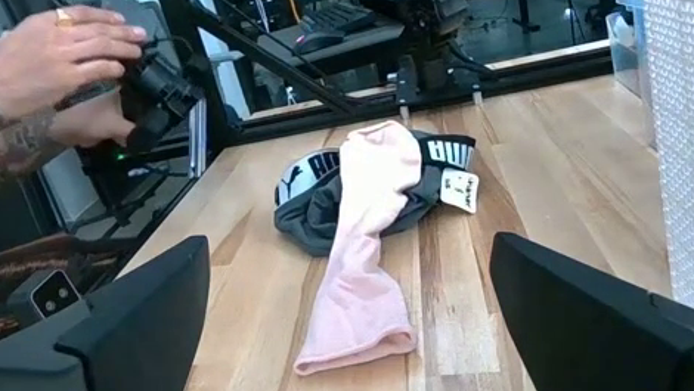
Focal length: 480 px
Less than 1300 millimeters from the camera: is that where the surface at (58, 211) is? no
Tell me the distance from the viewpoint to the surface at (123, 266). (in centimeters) about 50.4 centimeters
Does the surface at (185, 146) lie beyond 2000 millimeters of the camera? no
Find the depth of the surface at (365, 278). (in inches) about 14.7 inches
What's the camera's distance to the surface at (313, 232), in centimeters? about 45.1 centimeters
